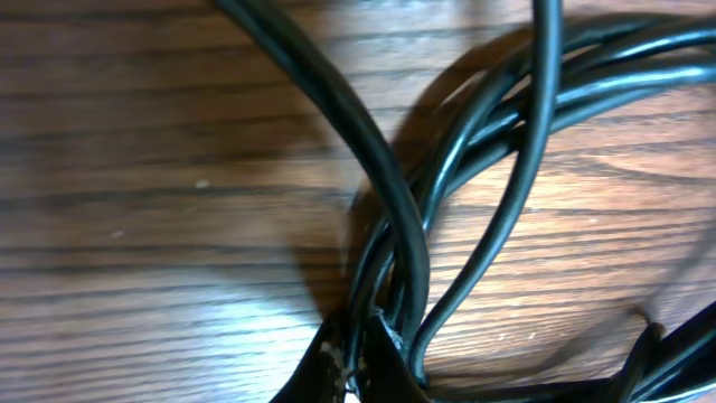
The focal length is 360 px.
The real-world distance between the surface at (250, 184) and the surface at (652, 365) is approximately 0.148 metres.
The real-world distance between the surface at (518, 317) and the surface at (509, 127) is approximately 0.070 metres.
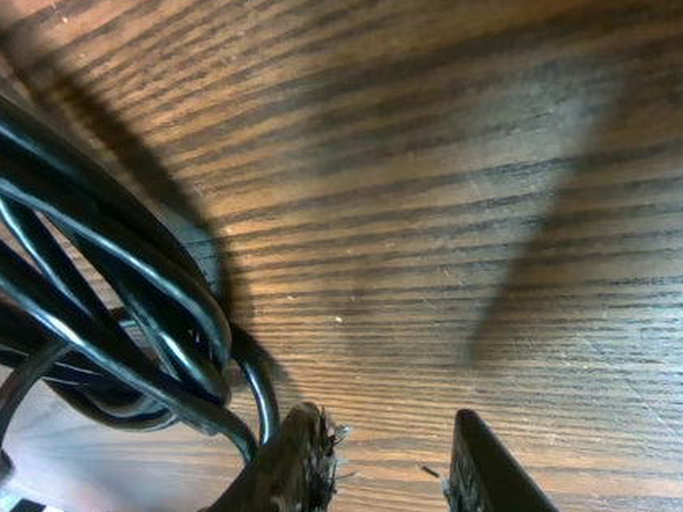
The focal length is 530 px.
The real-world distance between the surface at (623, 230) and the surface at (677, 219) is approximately 0.006 metres.
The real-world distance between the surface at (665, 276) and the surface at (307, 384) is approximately 0.088 metres.
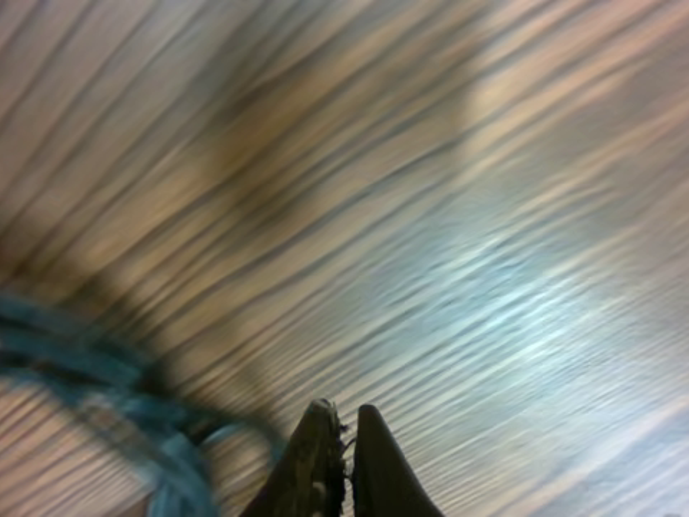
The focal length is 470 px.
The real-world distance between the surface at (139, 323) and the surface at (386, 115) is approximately 0.091 metres.
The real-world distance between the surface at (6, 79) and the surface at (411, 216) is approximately 0.101 metres.
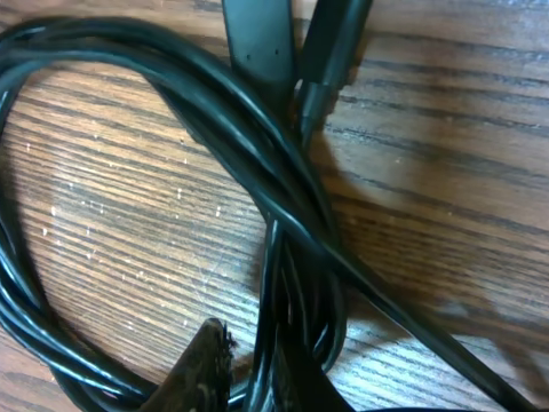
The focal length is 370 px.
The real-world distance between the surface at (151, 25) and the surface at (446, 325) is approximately 0.103 metres.
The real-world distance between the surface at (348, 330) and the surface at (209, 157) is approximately 0.059 metres.
